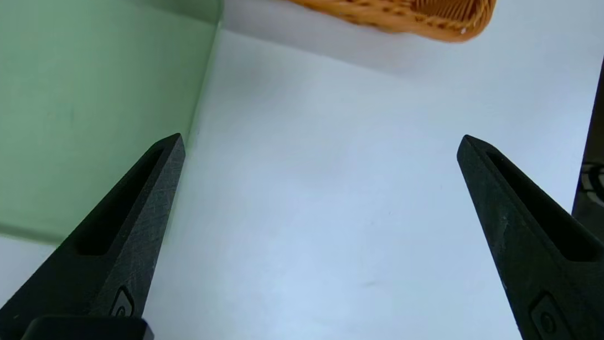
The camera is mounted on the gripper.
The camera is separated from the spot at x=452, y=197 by 37.3 cm.
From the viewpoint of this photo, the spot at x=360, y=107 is 35.8 cm away.
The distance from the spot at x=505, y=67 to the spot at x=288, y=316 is 34.1 cm.
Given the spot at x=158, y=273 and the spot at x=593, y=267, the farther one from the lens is the spot at x=158, y=273.
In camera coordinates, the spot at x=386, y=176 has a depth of 36.1 cm.
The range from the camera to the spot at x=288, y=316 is 34.3 cm.
